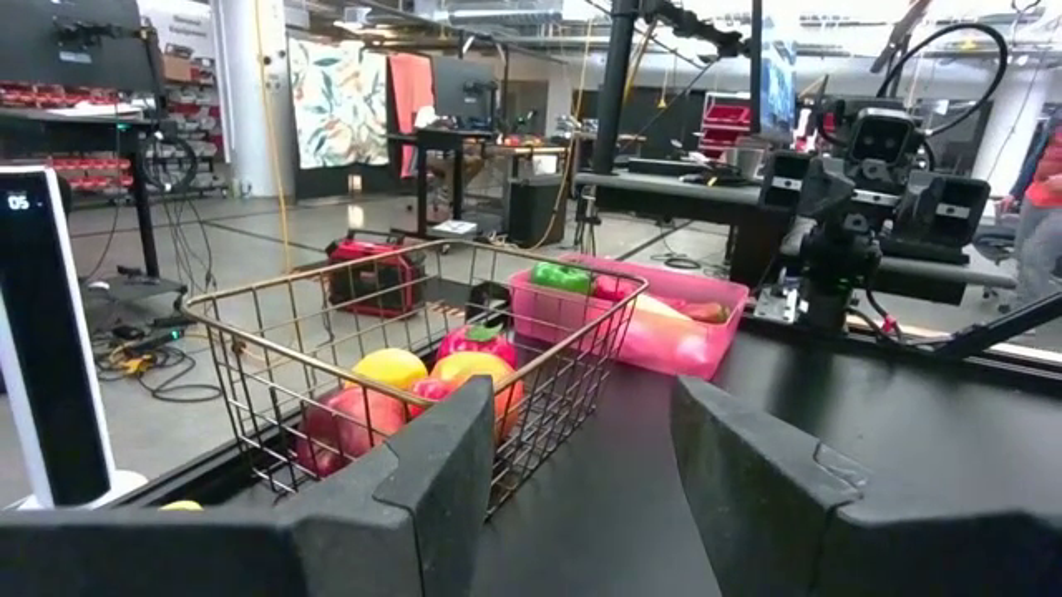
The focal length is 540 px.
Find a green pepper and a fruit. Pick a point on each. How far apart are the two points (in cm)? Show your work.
Green pepper: at (569, 279), depth ≈ 63.3 cm
Fruit: at (473, 339), depth ≈ 46.5 cm
Offset across the image ≈ 11.1 cm
Depth offset = 63.3 - 46.5 = 16.8 cm
Straight-line distance = √(offset across the image² + depth offset²) = √(11.1² + 16.8²) = 20.1 cm
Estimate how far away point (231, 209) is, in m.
5.251
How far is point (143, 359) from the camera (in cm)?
241.8
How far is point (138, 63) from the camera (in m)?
2.475
